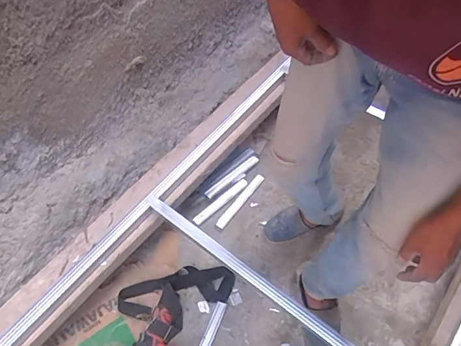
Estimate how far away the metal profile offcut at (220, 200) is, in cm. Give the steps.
Opposite edges: (195, 223), (246, 180)
Real size ~ 21.1 cm
Size in pixels = sqrt((246 - 195)**2 + (223 - 180)**2) = 67 px
Focal length ~ 400 px
Depth = focal length * real size / size in pixels = 400 * 21.1 / 67 = 126.0 cm
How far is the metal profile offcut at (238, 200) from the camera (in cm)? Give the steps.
Opposite edges: (261, 175), (217, 228)
Real size ~ 21.8 cm
Size in pixels = sqrt((261 - 217)**2 + (228 - 175)**2) = 69 px
Depth = focal length * real size / size in pixels = 400 * 21.8 / 69 = 126.4 cm
